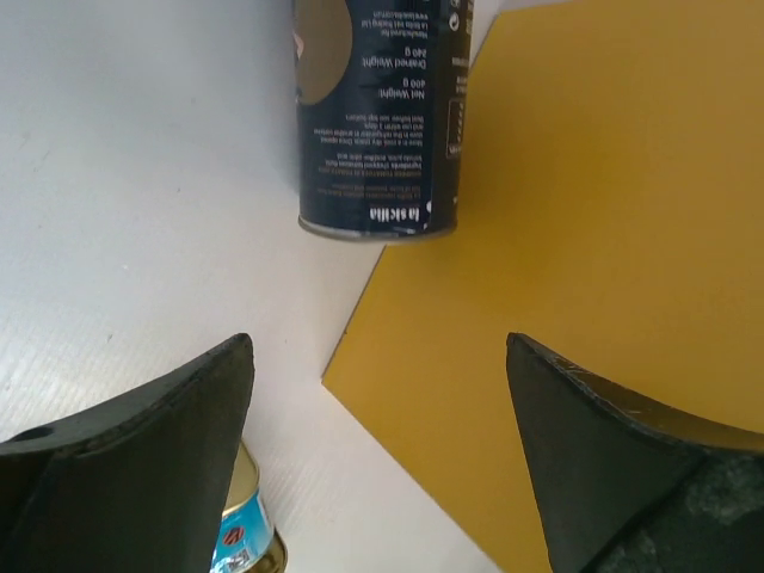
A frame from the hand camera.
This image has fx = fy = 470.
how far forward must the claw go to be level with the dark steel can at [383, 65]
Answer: 0.086m from the fingertips.
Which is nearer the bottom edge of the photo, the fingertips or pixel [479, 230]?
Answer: The fingertips are closer to the bottom edge than pixel [479, 230].
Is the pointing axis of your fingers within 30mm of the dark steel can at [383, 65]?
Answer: No
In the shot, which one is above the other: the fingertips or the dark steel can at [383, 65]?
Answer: The dark steel can at [383, 65] appears above the fingertips in the shot.
